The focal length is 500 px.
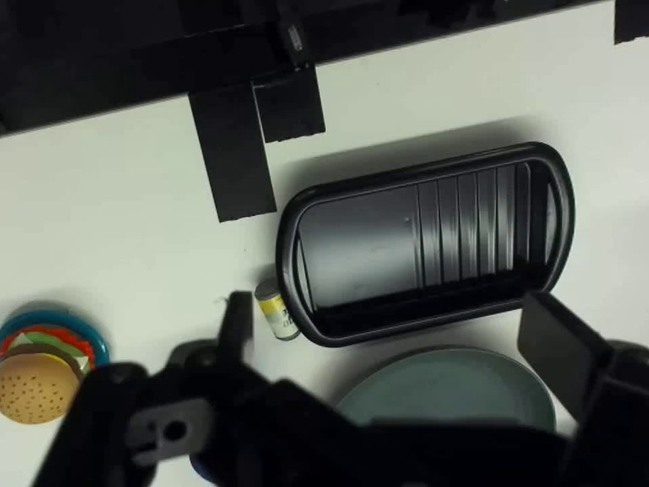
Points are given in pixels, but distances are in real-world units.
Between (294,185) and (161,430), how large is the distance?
32.0 cm

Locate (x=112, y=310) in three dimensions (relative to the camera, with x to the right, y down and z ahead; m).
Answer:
(-0.190, 0.060, 0.432)

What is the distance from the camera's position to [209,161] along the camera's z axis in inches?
15.60

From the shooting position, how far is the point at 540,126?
0.43 m

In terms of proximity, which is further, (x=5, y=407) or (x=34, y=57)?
(x=34, y=57)

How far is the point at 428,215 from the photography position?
44.1 cm

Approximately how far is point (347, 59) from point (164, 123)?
0.15 metres

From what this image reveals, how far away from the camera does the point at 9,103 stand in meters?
1.03

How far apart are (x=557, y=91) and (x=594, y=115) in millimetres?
42

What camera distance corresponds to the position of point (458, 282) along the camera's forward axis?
0.48 metres

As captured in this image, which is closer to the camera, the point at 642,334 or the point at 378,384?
the point at 378,384

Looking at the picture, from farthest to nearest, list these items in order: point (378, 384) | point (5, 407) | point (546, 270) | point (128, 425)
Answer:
point (378, 384)
point (546, 270)
point (5, 407)
point (128, 425)

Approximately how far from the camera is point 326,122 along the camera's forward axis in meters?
0.40

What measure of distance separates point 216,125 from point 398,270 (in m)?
0.21

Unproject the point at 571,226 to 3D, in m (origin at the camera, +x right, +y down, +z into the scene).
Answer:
(0.209, -0.015, 0.438)

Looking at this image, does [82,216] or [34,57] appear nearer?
[82,216]

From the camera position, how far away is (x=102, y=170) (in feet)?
1.26

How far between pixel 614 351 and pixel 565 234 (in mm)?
342

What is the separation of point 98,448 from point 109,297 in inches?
14.70

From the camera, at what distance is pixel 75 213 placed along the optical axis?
1.291 feet

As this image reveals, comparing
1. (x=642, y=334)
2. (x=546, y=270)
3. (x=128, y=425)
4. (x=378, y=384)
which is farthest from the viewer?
(x=642, y=334)

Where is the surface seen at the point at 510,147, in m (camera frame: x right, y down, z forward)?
(0.148, -0.077, 0.410)

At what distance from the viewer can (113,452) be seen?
84 millimetres
